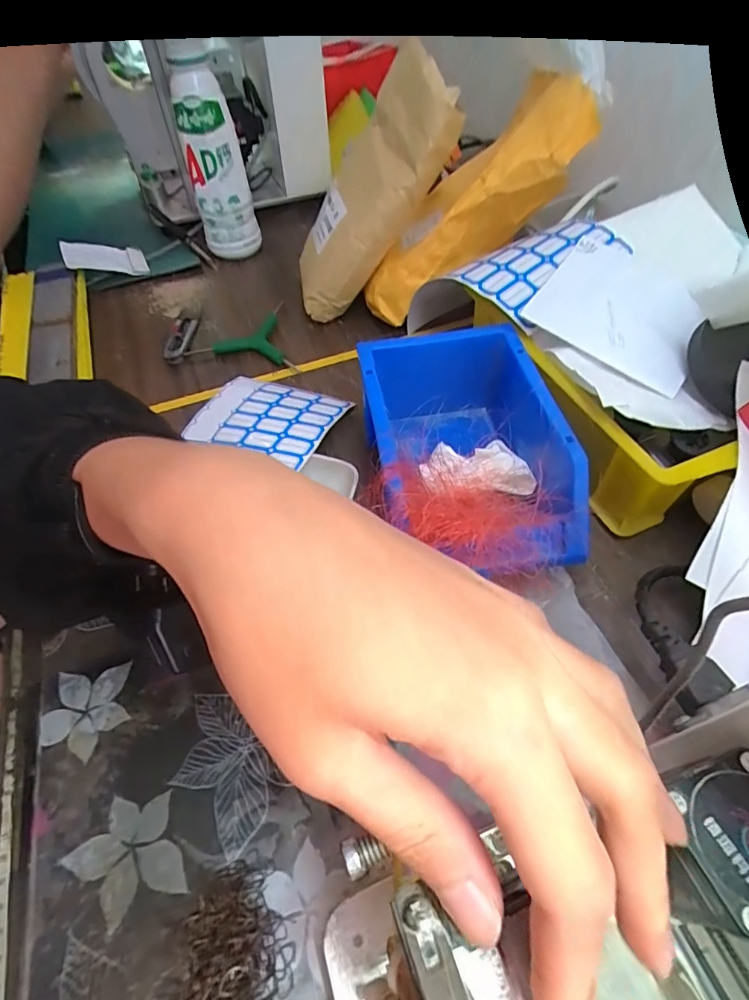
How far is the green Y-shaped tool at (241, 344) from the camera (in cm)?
49.2
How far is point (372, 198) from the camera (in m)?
0.421
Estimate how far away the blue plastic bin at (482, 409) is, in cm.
33.8
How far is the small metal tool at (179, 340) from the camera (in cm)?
49.3
